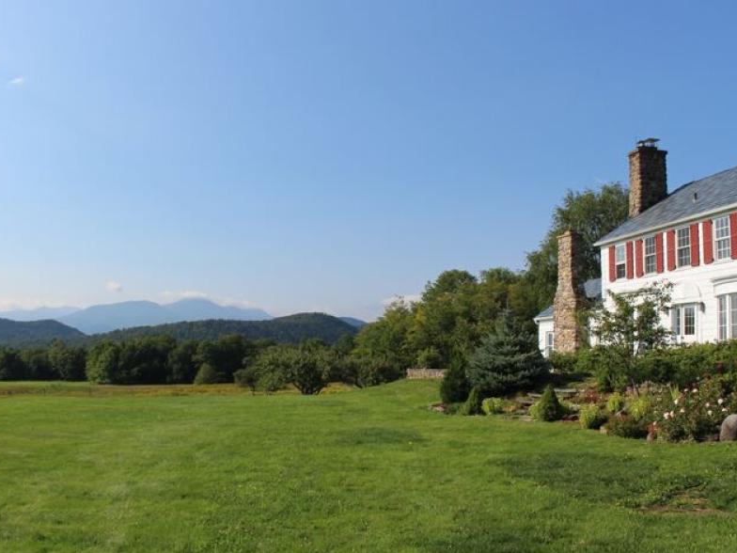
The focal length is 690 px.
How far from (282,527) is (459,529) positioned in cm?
216

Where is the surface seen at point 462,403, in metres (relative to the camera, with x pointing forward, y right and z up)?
(21.89, 2.97, -4.04)

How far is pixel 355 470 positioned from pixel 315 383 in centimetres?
2972

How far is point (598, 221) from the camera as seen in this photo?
188 feet

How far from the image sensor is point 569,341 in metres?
32.1

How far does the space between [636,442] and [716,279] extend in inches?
444

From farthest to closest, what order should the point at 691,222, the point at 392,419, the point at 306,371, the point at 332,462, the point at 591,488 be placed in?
the point at 306,371
the point at 691,222
the point at 392,419
the point at 332,462
the point at 591,488

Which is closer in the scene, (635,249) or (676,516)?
(676,516)

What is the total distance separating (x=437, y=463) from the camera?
1234 cm

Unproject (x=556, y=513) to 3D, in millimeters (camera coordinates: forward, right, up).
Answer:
(8516, 2323, -2939)

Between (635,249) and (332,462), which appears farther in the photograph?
(635,249)

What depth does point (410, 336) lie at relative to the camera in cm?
6260

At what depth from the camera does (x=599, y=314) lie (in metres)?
19.6

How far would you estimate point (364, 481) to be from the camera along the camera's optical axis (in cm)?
1100

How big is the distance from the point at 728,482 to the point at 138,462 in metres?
10.3

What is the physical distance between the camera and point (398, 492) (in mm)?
10226

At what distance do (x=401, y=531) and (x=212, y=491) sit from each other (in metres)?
3.68

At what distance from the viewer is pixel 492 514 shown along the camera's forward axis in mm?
8694

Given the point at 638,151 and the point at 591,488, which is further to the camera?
the point at 638,151

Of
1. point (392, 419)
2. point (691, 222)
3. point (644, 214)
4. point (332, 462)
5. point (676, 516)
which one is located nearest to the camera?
point (676, 516)

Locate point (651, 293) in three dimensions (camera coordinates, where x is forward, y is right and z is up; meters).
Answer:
(20.07, 8.30, -0.51)

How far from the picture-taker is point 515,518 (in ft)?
27.7

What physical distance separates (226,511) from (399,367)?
4426 cm
